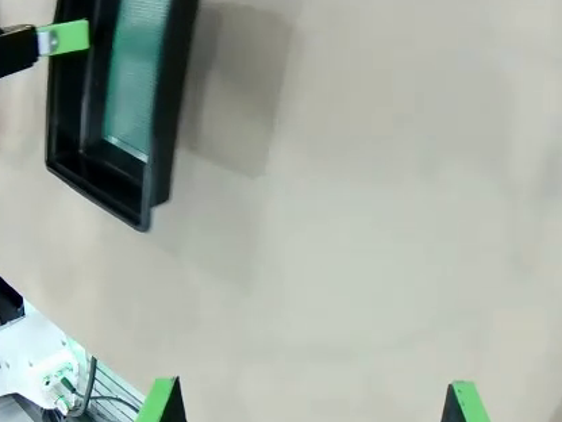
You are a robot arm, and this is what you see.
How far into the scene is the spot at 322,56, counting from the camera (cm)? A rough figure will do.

around 28 centimeters

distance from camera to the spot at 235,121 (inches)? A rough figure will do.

around 13 inches

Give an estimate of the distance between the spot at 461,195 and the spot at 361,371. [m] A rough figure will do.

around 0.13 meters

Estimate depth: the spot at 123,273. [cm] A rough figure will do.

around 43 centimeters

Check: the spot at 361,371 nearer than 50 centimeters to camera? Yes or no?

yes

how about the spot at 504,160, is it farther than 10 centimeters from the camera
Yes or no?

yes

